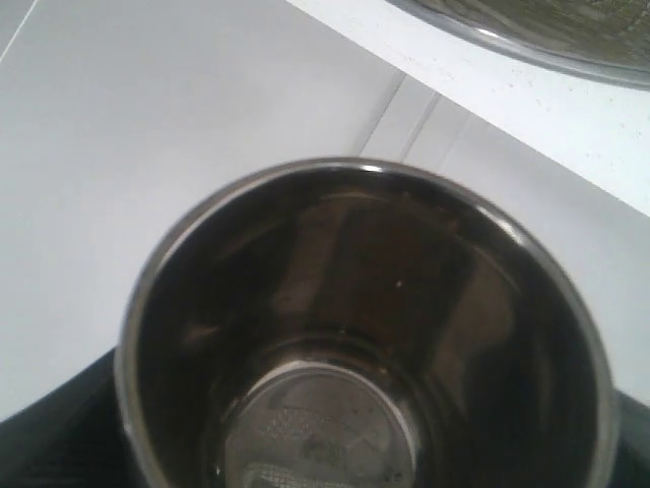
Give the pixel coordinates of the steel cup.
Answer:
(366,336)

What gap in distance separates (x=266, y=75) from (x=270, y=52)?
0.037 metres

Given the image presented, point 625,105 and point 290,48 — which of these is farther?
point 290,48

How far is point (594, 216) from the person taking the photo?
783 millimetres

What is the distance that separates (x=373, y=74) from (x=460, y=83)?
1.535ft

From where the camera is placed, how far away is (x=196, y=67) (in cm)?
75.9

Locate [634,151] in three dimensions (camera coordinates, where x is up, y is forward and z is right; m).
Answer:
(0.042, 0.303, 0.186)

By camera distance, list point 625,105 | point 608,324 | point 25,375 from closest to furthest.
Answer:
point 625,105, point 25,375, point 608,324

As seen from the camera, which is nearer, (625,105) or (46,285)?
(625,105)

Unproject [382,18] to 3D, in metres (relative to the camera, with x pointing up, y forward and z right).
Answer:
(0.126, 0.313, 0.037)

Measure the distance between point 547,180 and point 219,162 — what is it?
1.680 feet

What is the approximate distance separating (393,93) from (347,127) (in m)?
0.092

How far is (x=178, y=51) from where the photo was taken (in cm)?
75.8

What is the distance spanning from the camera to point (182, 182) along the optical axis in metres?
0.746

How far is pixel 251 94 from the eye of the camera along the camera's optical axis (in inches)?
30.08

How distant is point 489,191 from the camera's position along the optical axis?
31.40 inches

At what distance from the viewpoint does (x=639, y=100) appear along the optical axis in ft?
0.817

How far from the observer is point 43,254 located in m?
0.710
